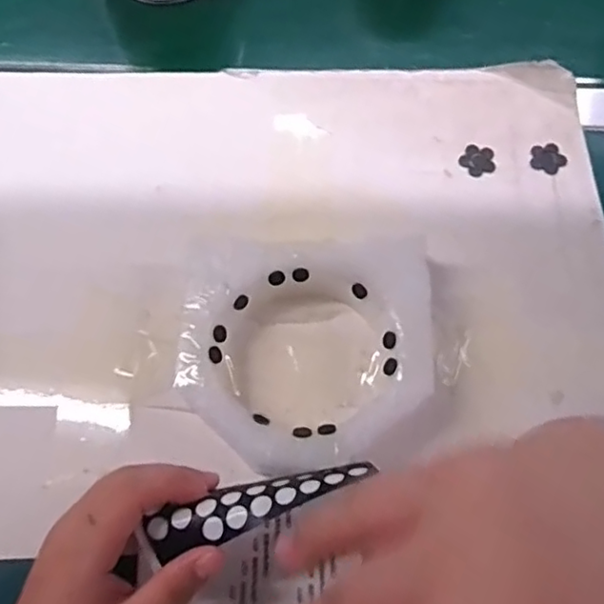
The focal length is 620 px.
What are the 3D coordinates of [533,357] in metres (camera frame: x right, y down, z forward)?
(0.147, 0.035, 0.390)

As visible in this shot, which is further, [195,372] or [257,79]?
[257,79]

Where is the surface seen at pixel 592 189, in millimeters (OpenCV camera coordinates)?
(212, -82, 442)

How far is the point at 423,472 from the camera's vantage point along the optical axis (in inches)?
6.00

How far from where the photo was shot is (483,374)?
38.5cm

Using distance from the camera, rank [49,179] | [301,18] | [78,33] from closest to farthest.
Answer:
1. [49,179]
2. [301,18]
3. [78,33]

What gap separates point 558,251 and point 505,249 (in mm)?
37

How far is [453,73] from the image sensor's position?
0.482 metres

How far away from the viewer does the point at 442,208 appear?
1.429 feet

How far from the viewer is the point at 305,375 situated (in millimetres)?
386

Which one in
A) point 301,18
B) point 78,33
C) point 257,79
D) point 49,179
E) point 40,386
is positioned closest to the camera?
point 40,386

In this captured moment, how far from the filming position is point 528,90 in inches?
18.75

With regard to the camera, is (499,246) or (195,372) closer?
(195,372)

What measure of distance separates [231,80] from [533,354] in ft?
1.009

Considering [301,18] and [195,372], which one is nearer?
[195,372]

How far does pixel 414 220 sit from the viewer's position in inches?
16.88

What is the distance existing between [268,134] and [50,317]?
202 millimetres

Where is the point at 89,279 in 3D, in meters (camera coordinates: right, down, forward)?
(-0.140, -0.015, 0.413)

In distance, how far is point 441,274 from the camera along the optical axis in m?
0.412

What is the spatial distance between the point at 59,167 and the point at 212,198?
4.45 inches

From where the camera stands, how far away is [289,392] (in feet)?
1.250

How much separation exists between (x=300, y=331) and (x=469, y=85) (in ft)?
0.797

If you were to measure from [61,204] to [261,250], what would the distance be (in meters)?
0.159
